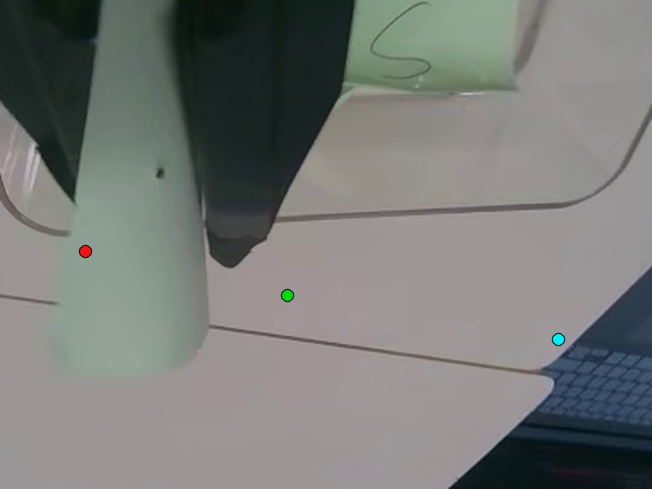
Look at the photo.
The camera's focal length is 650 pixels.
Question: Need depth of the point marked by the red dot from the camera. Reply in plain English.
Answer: Maybe 66 mm.

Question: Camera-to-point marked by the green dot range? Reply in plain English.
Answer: It's roughly 275 mm from the lens.

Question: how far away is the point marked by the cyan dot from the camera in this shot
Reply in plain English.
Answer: The point marked by the cyan dot sits about 339 mm away.

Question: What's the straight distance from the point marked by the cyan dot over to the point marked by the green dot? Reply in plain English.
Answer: That's roughly 152 mm.

